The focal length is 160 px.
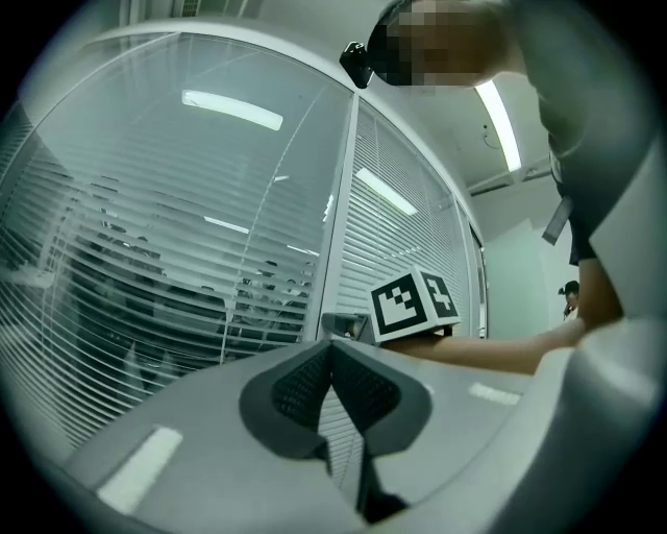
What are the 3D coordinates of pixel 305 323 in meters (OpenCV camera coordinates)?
(-0.056, 0.119, 0.303)

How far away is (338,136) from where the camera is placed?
19.40 inches

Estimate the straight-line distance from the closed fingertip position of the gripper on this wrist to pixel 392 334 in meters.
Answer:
0.064

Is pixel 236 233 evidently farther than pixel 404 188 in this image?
No

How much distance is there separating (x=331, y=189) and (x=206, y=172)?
0.305 m

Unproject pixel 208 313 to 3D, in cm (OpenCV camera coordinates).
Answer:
(-20.8, 8.1, 21.6)

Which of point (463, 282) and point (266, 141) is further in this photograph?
point (463, 282)

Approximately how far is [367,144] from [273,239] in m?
0.639

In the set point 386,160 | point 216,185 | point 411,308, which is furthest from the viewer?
point 386,160

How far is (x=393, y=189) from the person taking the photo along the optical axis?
62.1 centimetres

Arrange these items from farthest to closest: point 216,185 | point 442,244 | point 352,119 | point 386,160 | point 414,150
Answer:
point 414,150 > point 442,244 > point 386,160 > point 352,119 > point 216,185

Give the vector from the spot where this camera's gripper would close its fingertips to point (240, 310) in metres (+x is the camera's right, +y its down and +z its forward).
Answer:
(-0.172, 0.027, 0.137)

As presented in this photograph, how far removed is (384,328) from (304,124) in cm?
61.5

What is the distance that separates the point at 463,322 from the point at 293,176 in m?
1.219

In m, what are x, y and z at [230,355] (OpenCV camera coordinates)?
(-0.176, 0.155, 0.220)

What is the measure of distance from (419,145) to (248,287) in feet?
5.300

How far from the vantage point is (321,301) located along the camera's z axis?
1.008ft

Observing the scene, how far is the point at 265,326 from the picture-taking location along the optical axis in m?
0.265

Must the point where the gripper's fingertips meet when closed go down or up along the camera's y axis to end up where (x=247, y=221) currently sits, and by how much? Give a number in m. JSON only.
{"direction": "up", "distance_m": 0.139}

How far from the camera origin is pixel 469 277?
3.313ft

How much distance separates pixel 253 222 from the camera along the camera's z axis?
0.288 metres

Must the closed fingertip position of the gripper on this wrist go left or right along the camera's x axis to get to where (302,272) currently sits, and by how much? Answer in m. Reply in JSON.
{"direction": "left", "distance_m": 0.073}

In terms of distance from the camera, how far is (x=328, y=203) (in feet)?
1.290

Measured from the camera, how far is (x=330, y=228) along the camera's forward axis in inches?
14.23

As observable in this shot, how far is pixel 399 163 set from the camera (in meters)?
0.746

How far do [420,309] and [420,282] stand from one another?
0.028 meters
